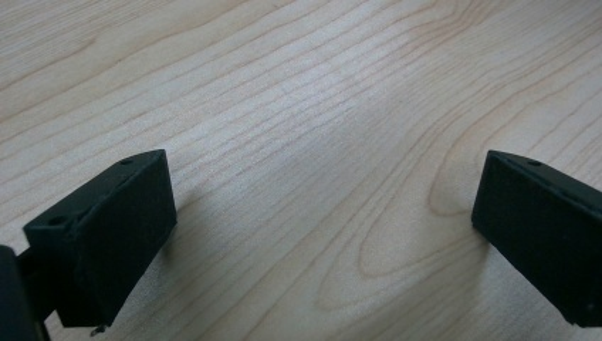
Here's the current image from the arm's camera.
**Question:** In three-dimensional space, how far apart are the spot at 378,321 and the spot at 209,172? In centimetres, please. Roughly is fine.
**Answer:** 7

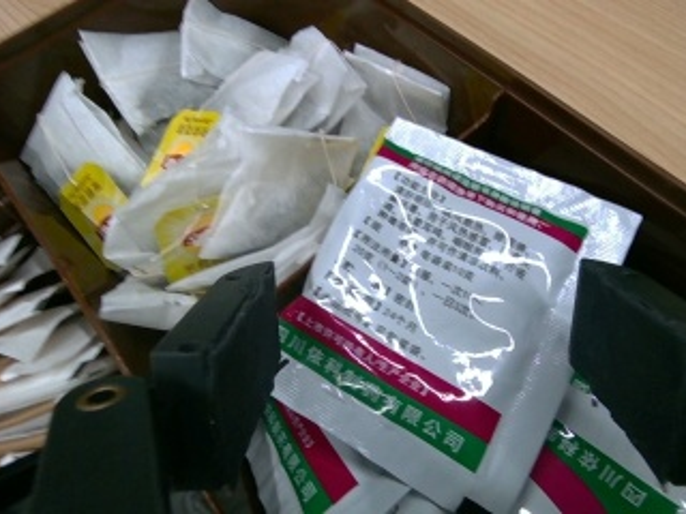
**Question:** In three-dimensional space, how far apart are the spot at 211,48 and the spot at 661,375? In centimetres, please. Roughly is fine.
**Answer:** 17

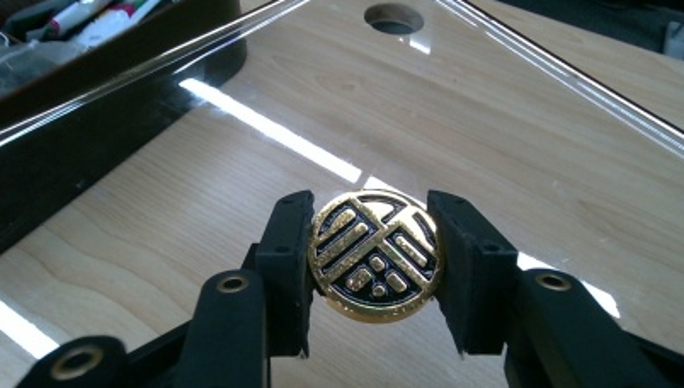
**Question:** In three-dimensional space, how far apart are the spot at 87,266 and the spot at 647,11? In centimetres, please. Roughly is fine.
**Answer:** 224

